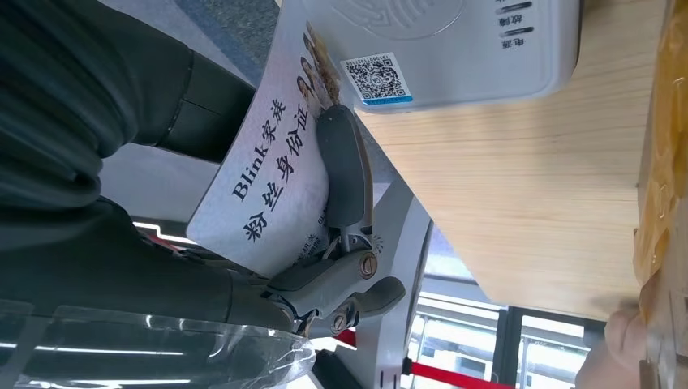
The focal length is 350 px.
Input: How much is the distance from pixel (372, 48) to pixel (331, 18)? [cm]
Output: 1.6 cm
Input: Is the gap between the camera and pixel (372, 48) smaller than 30 cm? Write 1 for yes and 0 for no.
Output: 1
Input: Compute the depth of pixel (331, 18) in camera coordinates. [cm]
Output: 10.8 cm
